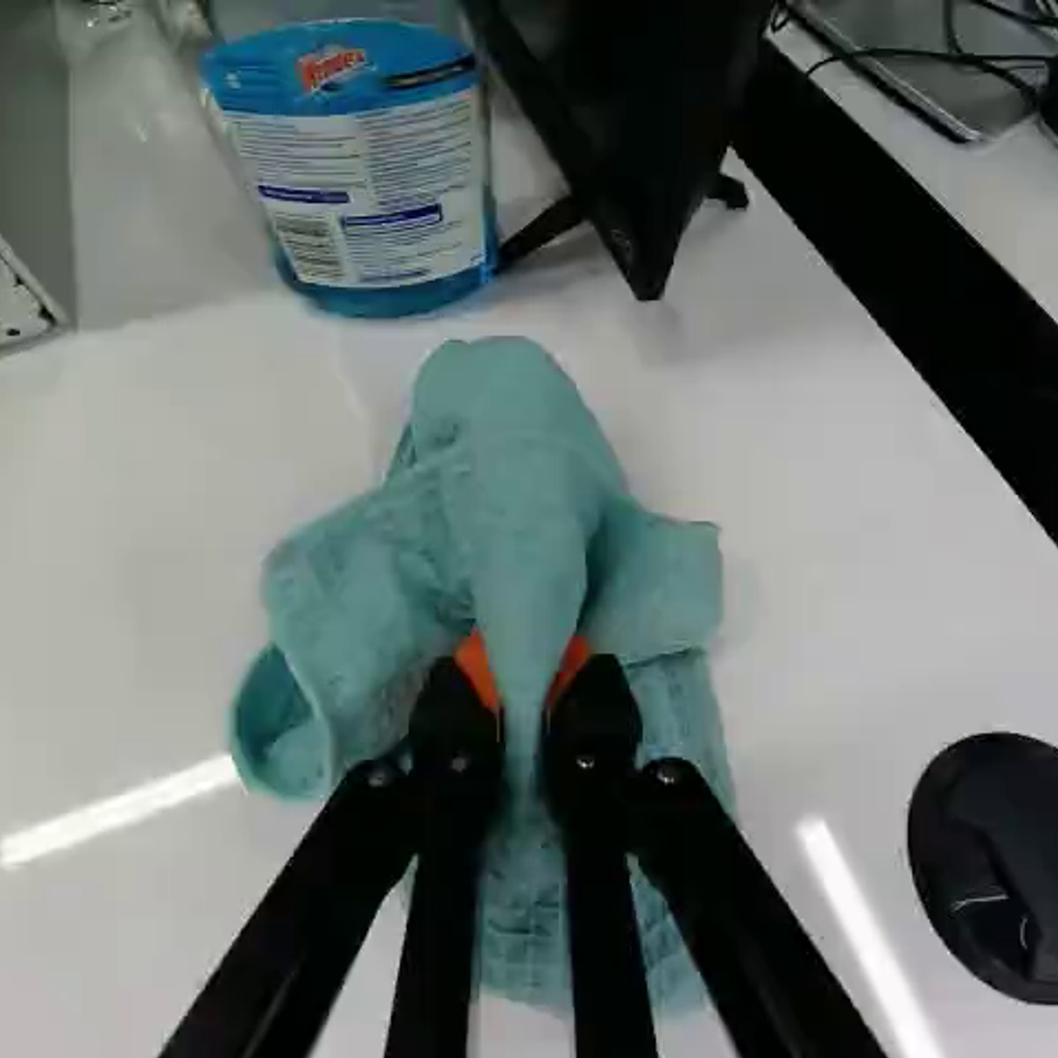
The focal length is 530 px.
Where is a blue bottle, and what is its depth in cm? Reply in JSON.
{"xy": [361, 166], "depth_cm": 20.1}
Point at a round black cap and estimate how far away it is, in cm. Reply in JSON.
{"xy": [1023, 866], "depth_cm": 18.2}
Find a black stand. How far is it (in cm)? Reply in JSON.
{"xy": [623, 131], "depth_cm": 19.6}
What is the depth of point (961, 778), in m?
0.193
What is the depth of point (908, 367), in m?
0.266
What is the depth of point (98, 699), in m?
0.203
